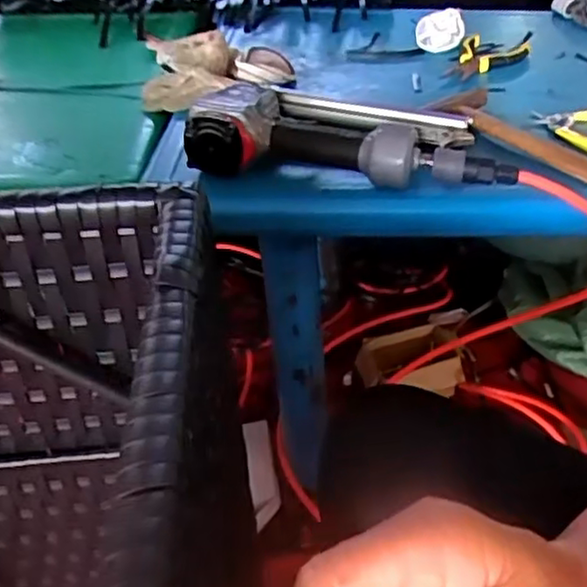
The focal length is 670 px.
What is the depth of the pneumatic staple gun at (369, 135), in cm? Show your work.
Edges: (184, 147), (518, 171)
True size ≈ 31.1 cm
Size in the image = √((518 − 184)² + (171 − 147)²) = 335 px
Distance from the camera = focal length × true size / size in the image = 670 × 31.1 / 335 = 62.2 cm
